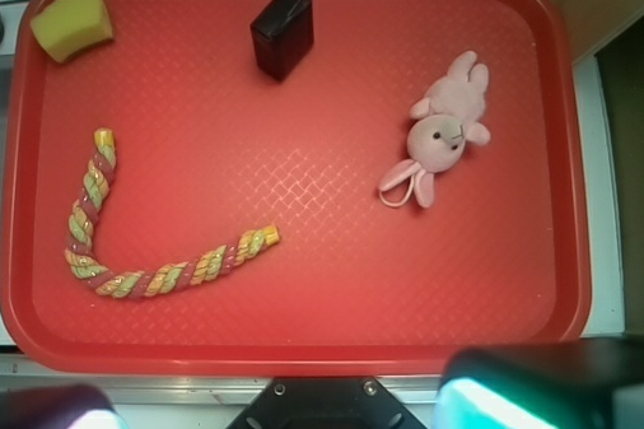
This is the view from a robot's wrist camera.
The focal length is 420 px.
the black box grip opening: 0.052 m.
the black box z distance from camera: 0.254 m.
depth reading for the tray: 0.275 m.
